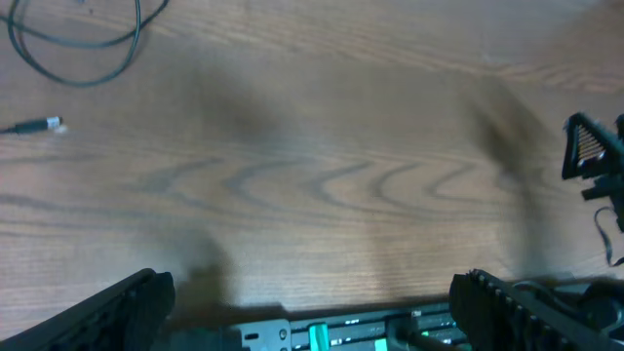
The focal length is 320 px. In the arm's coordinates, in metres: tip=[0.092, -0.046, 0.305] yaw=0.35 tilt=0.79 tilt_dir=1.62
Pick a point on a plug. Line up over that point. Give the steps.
Plug: pixel (33, 125)
Going straight down, the gripper lands at: (237, 273)
Offset right in the picture ≈ -0.246 m
Offset up in the picture ≈ 0.161 m
Picture right, in the arm's axes = (cos(yaw), sin(yaw)) = (cos(0.35), sin(0.35)) = (0.939, 0.343)
Picture up, in the arm's axes = (-sin(yaw), cos(yaw)) = (-0.343, 0.939)
Move = offset right · picture right + offset up · picture up = -0.246 · (0.939, 0.343) + 0.161 · (-0.343, 0.939) = (-0.286, 0.067) m
Target = tip + move = (0.092, -0.046) + (-0.286, 0.067) = (-0.194, 0.021) m
Length of the move = √((-0.286)² + 0.067²) = 0.294 m
Lined up already (within 0.02 m)? 0.294 ≥ 0.02, so no
